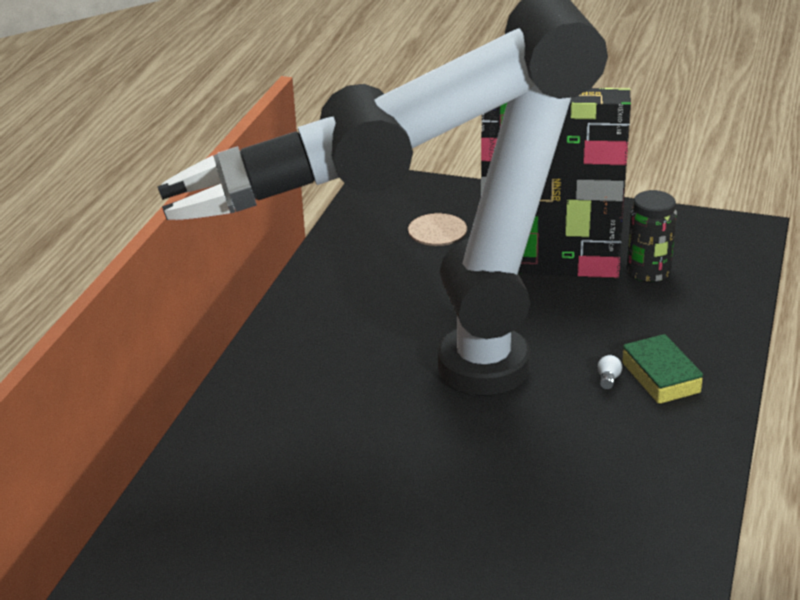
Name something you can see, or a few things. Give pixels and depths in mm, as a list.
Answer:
- bulb [609,370]: 1717 mm
- sponge [662,368]: 1707 mm

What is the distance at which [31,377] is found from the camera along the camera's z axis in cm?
156.8

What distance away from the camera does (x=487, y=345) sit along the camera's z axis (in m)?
1.70

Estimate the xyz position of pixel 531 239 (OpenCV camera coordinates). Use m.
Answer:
(0.188, -0.086, 1.920)

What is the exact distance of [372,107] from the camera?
1.51 meters

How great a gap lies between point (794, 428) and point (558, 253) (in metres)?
0.91

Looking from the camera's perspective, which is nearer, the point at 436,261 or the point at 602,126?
the point at 602,126

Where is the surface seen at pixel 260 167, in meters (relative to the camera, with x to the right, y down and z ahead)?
(-0.157, -0.149, 1.509)

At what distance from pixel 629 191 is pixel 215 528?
207.9 cm

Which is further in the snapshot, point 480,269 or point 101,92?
point 101,92

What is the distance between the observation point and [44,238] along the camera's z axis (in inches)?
128.99

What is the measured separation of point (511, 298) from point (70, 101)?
2.59m

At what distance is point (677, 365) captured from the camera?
1.71 m

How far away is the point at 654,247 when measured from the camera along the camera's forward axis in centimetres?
188.6

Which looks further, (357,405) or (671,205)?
(671,205)

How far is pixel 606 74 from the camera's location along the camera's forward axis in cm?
396.2

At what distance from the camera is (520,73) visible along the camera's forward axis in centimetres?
150.4

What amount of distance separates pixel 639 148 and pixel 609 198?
1.76 meters
